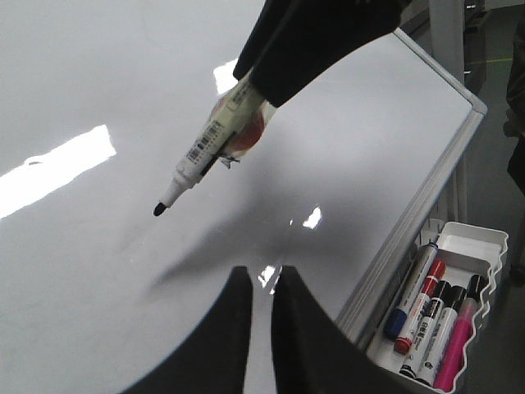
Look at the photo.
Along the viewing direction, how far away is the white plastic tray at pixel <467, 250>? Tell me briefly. Depth: 564 mm.
